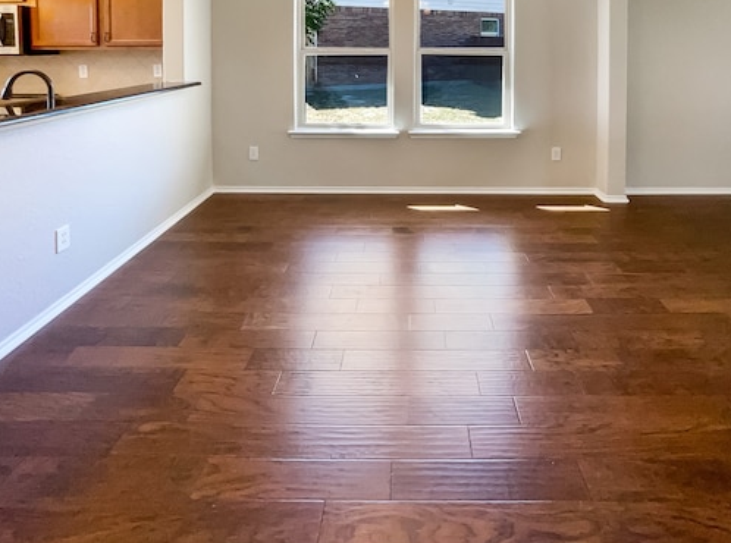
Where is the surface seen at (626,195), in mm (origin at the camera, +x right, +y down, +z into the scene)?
(2154, -625, 7272)

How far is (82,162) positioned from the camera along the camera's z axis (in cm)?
418

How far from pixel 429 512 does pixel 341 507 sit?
0.72ft

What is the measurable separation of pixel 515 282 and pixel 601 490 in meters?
2.29

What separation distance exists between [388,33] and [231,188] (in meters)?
1.89

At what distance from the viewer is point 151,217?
560cm

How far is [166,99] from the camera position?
5957 millimetres

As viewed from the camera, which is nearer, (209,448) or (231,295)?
(209,448)

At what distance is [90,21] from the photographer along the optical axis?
23.5ft

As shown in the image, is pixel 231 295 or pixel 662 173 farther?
pixel 662 173

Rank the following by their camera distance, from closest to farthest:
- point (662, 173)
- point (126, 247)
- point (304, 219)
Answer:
point (126, 247) → point (304, 219) → point (662, 173)

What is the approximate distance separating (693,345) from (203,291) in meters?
2.28

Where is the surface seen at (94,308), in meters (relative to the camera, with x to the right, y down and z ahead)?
(-1.21, 0.17, 4.01)

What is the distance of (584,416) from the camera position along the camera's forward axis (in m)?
2.79

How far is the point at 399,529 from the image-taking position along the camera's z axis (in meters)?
2.11

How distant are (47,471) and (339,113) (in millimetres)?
5646

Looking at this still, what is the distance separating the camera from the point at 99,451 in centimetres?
256

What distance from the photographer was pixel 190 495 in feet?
7.51

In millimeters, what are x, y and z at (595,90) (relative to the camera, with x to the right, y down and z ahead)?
(1927, -1520, 7362)

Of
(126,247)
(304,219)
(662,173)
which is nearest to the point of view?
(126,247)

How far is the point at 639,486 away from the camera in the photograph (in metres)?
2.31

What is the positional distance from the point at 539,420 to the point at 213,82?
5480mm

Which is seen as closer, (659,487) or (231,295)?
(659,487)
